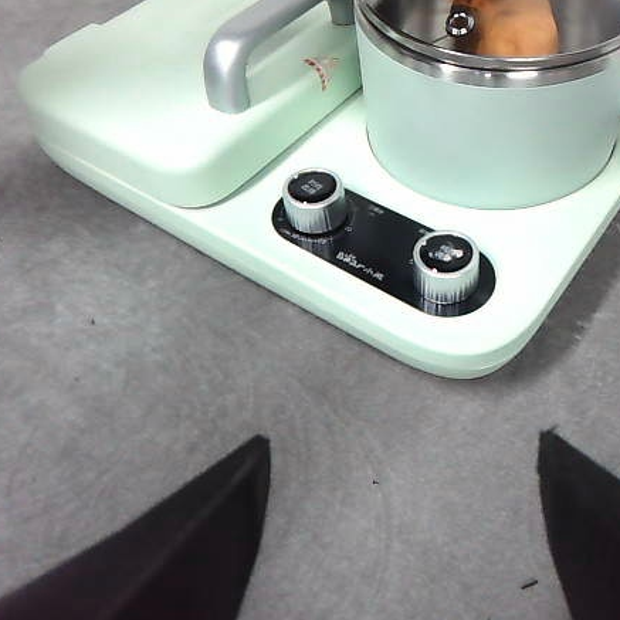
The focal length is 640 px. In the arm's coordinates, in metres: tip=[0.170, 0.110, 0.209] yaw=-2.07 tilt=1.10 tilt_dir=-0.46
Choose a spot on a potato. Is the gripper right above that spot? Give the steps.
Potato: pixel (504, 17)
Spot straight below the gripper: below the image
Offset right in the image ≈ 0.049 m
Offset up in the image ≈ 0.273 m
Image right, in the arm's axes = (cos(yaw), sin(yaw)) = (cos(-2.07), sin(-2.07)) = (-0.479, -0.878)
Image up, in the arm's axes = (-sin(yaw), cos(yaw)) = (0.878, -0.479)
Move = offset right × image right + offset up × image up = 0.049 × (-0.479, -0.878) + 0.273 × (0.878, -0.479) = (0.216, -0.174) m
Target = tip + move = (0.170, 0.110) + (0.216, -0.174) = (0.386, -0.064) m
Length of the move = √(0.216² + (-0.174)²) = 0.277 m
Lined up (within 0.02 m)? 0.277 ≥ 0.02, so no
